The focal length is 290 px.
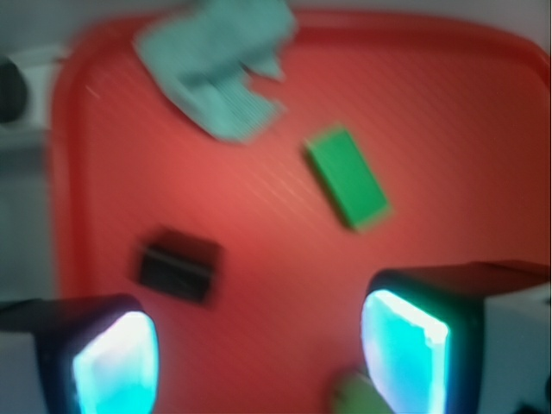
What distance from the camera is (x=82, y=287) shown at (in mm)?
171

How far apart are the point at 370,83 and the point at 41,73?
8.65 inches

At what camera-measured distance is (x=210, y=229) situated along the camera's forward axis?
0.595ft

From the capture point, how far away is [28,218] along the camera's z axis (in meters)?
0.18

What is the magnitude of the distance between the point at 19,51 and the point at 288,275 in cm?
23.6

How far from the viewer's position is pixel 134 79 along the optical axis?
177mm

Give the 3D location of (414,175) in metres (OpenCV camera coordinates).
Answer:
(0.103, -0.024, 0.188)

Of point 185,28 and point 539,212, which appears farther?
point 539,212

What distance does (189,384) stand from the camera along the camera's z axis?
18.2 centimetres

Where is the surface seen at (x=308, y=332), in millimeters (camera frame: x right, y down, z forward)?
(30, 80, 185)

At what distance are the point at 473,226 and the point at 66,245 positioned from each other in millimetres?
266

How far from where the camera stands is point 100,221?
0.581 ft

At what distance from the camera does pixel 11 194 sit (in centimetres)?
17.8

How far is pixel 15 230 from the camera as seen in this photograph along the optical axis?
0.18 m

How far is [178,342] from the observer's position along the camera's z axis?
181mm

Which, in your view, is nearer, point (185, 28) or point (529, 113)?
point (185, 28)

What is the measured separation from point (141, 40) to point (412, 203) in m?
0.20

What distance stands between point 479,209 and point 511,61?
0.386ft

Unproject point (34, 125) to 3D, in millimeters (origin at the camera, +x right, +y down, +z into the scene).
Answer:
(-151, -57, 176)

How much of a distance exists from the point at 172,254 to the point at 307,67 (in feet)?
0.47
